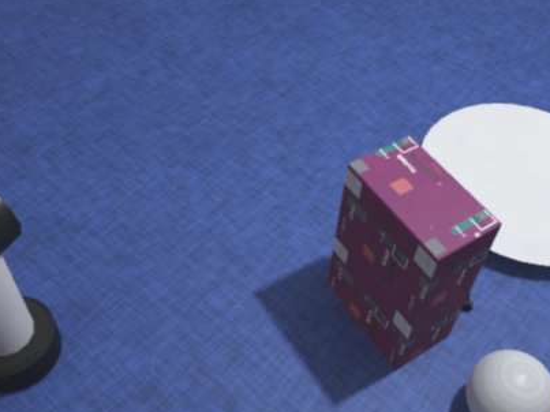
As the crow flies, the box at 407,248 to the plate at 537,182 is 0.303 m.
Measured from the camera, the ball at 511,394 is 0.465 m away.
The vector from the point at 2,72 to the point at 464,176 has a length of 0.527 m.
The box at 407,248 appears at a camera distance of 0.446 m.
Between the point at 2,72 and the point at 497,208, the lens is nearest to the point at 497,208.
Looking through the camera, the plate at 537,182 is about 0.678 m away.
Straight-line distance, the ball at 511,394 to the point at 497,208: 0.238 m.
